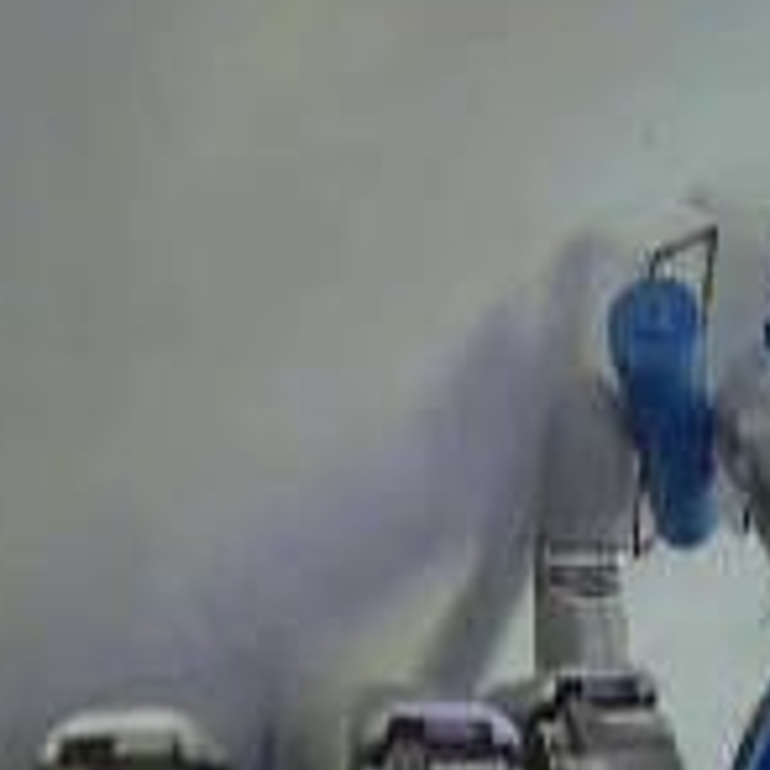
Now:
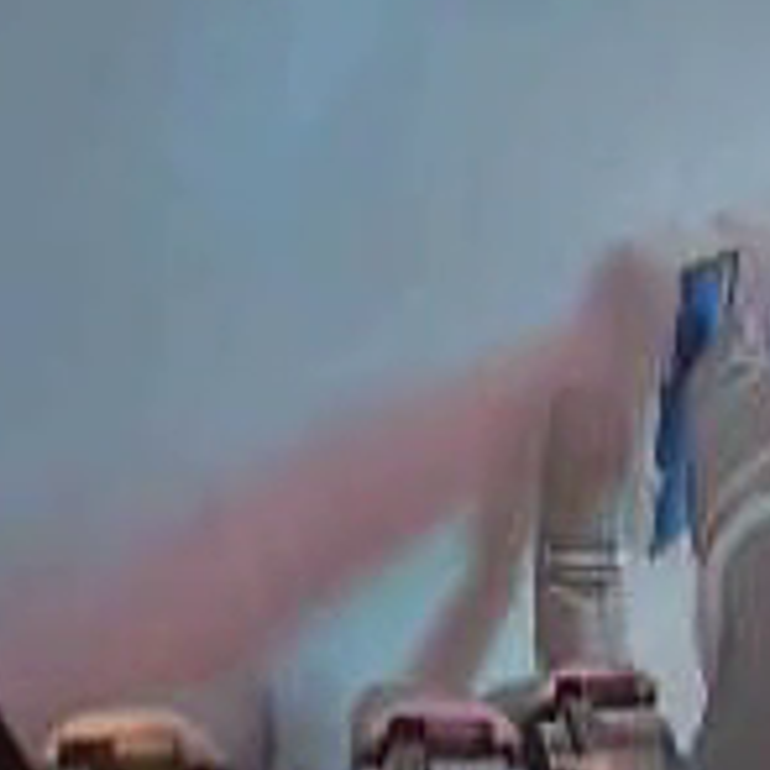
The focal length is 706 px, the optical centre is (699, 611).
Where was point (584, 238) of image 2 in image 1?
[548, 226]
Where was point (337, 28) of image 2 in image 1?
[251, 37]
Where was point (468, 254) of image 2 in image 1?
[417, 257]
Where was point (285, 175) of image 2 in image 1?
[205, 201]
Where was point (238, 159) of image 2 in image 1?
[152, 193]
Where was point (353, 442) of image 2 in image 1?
[305, 468]
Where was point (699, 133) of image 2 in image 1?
[674, 102]
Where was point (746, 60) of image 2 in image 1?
[724, 19]
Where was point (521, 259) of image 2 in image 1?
[477, 256]
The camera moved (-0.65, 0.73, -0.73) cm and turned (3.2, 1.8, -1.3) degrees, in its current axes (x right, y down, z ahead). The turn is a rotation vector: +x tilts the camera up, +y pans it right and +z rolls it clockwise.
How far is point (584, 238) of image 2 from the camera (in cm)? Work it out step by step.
Match in image 1: (548, 226)
Lens distortion: too large to triangulate
Estimated depth ≈ 11.3 cm
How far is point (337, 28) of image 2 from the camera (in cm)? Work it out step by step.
Match in image 1: (251, 37)
Lens distortion: too large to triangulate
Estimated depth ≈ 6.5 cm
